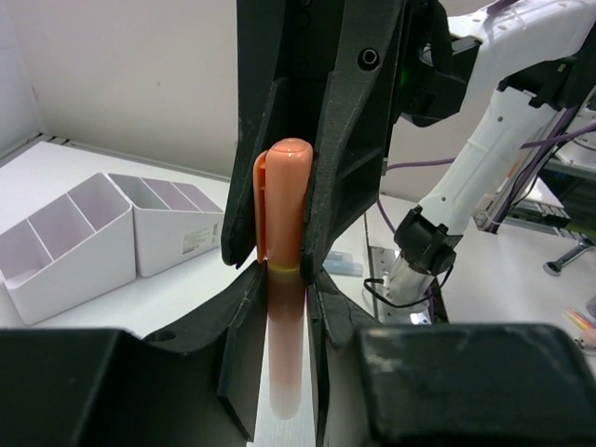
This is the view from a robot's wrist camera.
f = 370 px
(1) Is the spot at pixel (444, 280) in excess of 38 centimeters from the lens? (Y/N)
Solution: Y
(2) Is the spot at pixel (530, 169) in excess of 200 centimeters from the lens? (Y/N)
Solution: N
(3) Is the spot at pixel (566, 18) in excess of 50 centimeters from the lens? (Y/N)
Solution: N
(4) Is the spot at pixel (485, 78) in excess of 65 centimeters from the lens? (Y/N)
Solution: N
